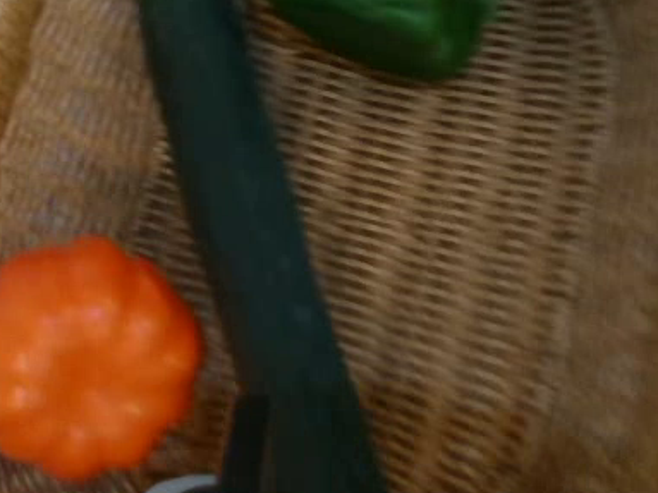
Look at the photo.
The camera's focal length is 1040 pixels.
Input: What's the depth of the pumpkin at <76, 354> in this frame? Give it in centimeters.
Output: About 33 cm.
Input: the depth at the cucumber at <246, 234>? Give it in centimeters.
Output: About 34 cm.
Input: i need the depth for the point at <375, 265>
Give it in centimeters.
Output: About 39 cm.
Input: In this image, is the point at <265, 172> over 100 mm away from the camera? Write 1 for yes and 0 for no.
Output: 1
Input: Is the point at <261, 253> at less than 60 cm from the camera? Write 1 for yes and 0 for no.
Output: 1
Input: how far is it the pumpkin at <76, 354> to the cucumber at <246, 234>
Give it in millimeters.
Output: About 67 mm.
